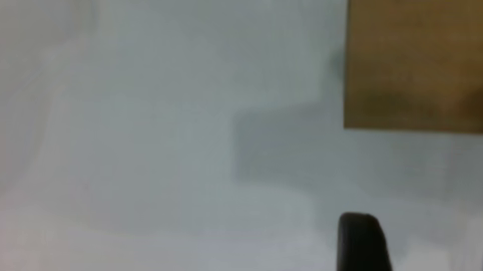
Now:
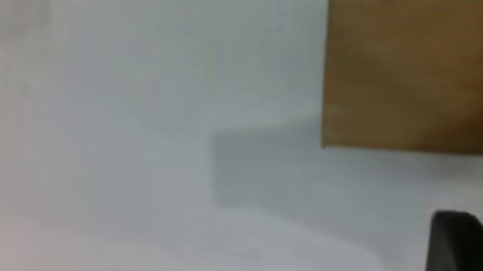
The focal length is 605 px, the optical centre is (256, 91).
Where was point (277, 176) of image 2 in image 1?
[303, 156]
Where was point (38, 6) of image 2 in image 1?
[89, 9]
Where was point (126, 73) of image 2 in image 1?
[167, 66]
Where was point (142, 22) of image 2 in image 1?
[180, 20]
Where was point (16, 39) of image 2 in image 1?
[70, 38]
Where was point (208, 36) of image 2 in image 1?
[239, 31]
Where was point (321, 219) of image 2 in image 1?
[343, 194]
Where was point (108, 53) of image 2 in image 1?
[151, 48]
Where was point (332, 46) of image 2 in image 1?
[351, 35]
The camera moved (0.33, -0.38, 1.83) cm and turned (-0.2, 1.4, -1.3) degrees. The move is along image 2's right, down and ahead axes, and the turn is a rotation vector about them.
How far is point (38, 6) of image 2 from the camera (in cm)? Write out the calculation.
Match in image 1: (89, 9)
Lens distortion: small
With the camera's turn undone = (89, 9) rotated by (0.2, -1.4, 1.3) degrees = (75, 2)
Shift in x = 75 - 38 = 37 px
Pixels from centre = 75 - 256 = -181 px
Depth = (focal length * move right - pixels from centre * move ahead) / shift = (605 * 0.33 - (-181) * 1.83) / 37 = (199.65 - (-331.23)) / 37 = 530.88 / 37 = 14.3 cm
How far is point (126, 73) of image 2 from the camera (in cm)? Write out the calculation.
Match in image 1: (167, 66)
Lens distortion: small
With the camera's turn undone = (167, 66) rotated by (0.2, -1.4, 1.3) degrees = (152, 62)
Shift in x = 152 - 126 = 26 px
Pixels from centre = 152 - 256 = -104 px
Depth = (focal length * move right - pixels from centre * move ahead) / shift = (605 * 0.33 - (-104) * 1.83) / 26 = (199.65 - (-190.32)) / 26 = 389.97 / 26 = 15.0 cm
